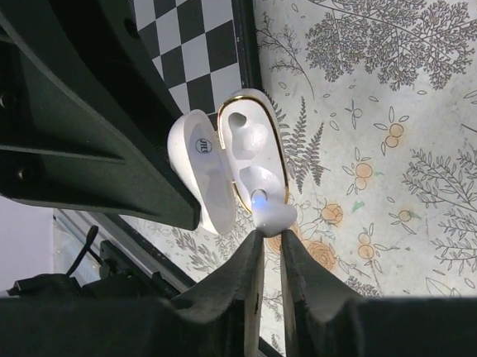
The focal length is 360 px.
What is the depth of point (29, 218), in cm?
65.9
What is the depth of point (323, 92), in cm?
27.3
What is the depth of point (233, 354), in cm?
8.3
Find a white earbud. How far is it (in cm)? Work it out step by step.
Location: (274, 213)
Endpoints: (251, 206), (289, 226)
Span in the image = sqrt((289 - 251)**2 + (226 - 206)**2) = 43 px
Actual span ~ 1.7 cm
Distance from the camera = focal length * actual span / span in the image = 360 * 1.7 / 43 = 14.2 cm
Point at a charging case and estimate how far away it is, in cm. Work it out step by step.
Location: (227, 163)
Endpoints: (184, 184), (278, 137)
Span in the image = sqrt((278 - 184)**2 + (184 - 137)**2) = 105 px
Actual span ~ 4.1 cm
Distance from the camera = focal length * actual span / span in the image = 360 * 4.1 / 105 = 14.1 cm
